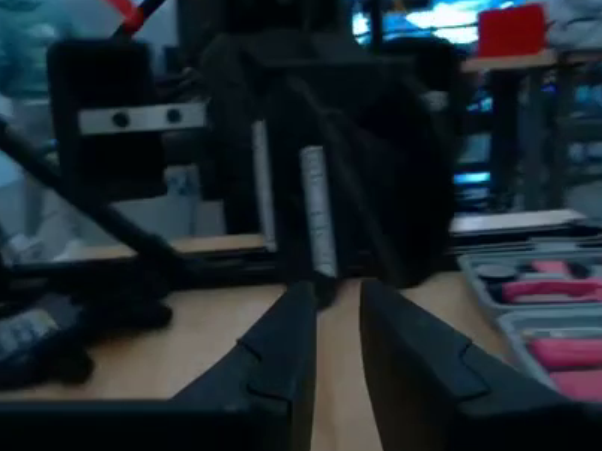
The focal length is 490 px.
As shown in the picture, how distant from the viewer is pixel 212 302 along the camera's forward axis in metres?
0.51

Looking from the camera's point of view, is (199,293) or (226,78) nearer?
(226,78)

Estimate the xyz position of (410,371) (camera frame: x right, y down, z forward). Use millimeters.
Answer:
(16, 21, 72)

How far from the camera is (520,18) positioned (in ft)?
6.53

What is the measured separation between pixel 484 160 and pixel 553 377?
261.9 cm

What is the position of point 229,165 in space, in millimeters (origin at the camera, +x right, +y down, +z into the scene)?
(-30, -25, 199)

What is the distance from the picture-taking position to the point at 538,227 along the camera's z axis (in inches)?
23.26

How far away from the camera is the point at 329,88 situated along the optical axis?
153 millimetres

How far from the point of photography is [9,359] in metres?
0.39

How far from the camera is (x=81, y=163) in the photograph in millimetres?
182

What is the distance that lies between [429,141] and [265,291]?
410mm

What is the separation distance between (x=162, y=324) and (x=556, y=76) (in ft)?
7.38

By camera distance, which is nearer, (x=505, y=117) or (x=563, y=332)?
(x=563, y=332)

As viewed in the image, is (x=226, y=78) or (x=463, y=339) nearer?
(x=463, y=339)

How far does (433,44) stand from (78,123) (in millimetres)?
166

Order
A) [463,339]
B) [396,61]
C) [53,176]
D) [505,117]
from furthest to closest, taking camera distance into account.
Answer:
1. [505,117]
2. [53,176]
3. [396,61]
4. [463,339]

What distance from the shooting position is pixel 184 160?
7.96 inches

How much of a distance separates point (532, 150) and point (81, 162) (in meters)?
2.46

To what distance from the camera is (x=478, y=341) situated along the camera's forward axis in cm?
39.8

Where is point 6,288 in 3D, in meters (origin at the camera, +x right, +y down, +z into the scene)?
(-0.341, 0.074, 0.552)

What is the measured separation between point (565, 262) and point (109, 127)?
1.516 ft

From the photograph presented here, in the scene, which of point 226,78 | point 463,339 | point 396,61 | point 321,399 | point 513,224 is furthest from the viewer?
point 513,224

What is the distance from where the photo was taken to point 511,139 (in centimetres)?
259.3
